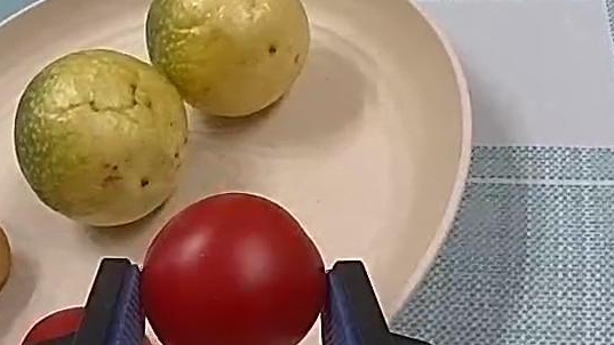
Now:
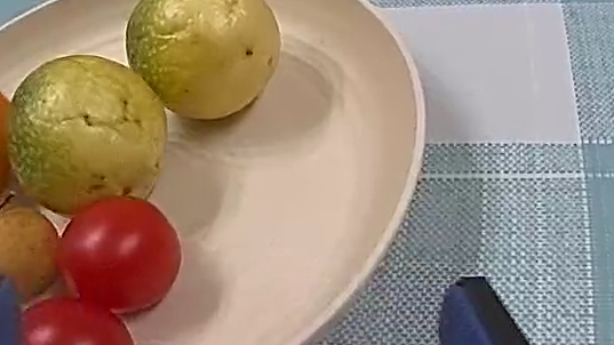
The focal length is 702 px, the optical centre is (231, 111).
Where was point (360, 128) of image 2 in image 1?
[398, 127]
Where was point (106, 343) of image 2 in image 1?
out of view
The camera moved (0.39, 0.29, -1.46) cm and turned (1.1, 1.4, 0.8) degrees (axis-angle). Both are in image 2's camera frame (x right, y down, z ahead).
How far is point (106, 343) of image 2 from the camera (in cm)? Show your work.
Same point in image 1: out of view, so can't triangulate
Depth by eye: about 16.6 cm
